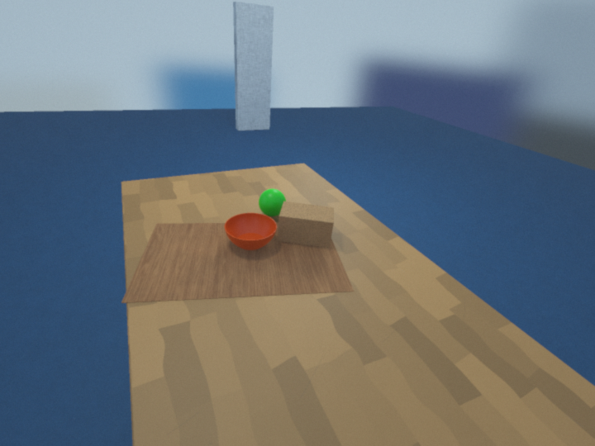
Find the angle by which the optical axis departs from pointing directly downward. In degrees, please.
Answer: Approx. 59°
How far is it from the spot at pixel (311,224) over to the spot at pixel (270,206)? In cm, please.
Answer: Approx. 13.5cm
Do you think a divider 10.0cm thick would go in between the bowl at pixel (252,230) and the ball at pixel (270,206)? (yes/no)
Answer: No
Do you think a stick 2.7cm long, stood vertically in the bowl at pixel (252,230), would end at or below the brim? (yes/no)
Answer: Yes
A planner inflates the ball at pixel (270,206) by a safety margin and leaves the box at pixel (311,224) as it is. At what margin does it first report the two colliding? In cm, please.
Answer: Approx. 2.3cm
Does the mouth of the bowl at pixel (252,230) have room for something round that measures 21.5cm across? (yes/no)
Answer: No
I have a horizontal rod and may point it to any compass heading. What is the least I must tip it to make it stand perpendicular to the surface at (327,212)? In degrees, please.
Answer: Approx. 90°
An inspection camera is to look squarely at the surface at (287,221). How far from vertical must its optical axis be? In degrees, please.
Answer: Approx. 89°
